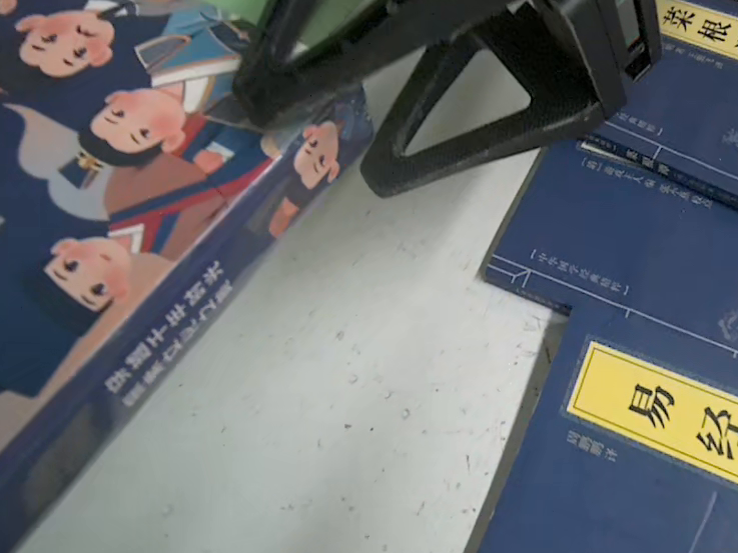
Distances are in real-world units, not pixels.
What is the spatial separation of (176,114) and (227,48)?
0.083ft

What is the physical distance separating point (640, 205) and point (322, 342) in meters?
0.165

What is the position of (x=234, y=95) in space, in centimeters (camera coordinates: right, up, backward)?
(-3.2, 4.3, -17.7)

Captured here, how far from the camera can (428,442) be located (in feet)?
0.964

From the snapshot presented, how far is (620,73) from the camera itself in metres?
0.192

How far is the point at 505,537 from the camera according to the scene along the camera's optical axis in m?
0.259

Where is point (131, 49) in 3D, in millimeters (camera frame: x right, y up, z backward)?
(-66, 63, -210)

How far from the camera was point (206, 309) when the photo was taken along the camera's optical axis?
18.2 centimetres

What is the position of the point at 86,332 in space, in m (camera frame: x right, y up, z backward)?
(-0.059, -0.010, -0.166)

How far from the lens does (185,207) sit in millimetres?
178

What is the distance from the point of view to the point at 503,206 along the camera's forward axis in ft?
1.135

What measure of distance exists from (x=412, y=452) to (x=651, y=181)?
169mm

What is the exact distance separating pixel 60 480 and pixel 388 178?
0.116 m

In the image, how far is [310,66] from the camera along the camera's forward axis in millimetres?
163

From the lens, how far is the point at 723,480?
0.803ft

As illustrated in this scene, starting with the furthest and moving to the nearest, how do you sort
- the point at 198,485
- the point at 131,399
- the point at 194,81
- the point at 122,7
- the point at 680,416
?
the point at 198,485 → the point at 680,416 → the point at 122,7 → the point at 194,81 → the point at 131,399

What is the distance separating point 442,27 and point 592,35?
0.162 ft

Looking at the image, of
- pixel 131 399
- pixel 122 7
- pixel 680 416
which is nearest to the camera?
pixel 131 399

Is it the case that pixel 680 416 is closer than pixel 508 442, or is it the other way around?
pixel 680 416

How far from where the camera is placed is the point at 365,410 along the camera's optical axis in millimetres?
307

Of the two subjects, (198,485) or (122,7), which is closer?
(122,7)

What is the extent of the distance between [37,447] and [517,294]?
0.692 ft

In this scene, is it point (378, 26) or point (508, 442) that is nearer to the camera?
point (378, 26)
